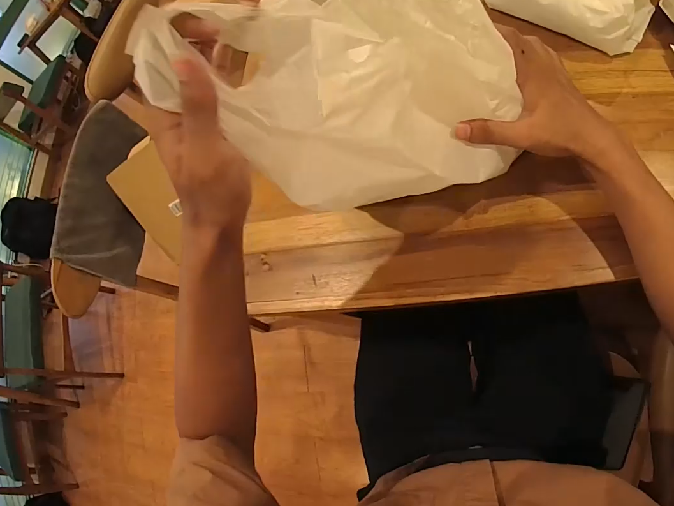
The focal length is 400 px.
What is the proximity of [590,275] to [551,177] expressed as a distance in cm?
10.5

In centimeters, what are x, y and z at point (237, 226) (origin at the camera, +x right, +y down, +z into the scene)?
(-6.4, -1.6, 24.5)

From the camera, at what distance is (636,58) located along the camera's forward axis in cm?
32.0

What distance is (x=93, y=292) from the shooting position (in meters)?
0.708

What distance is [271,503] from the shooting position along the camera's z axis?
283 mm

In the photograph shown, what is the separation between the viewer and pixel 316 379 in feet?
3.913

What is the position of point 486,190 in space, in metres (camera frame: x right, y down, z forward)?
(0.147, -0.062, 0.367)

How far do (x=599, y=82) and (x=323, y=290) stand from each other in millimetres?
388

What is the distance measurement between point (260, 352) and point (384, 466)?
81.6 centimetres

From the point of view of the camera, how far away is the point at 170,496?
0.864 feet

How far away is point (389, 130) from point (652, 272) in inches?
9.65

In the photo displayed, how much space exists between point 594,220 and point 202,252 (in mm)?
338

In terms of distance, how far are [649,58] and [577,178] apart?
20.6cm

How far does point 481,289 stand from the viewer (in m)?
0.349

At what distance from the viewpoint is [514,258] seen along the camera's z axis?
1.124 feet

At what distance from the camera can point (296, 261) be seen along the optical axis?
43.9cm

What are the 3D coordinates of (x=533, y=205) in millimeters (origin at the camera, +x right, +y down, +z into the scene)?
(187, -46, 344)

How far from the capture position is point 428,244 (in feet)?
1.248
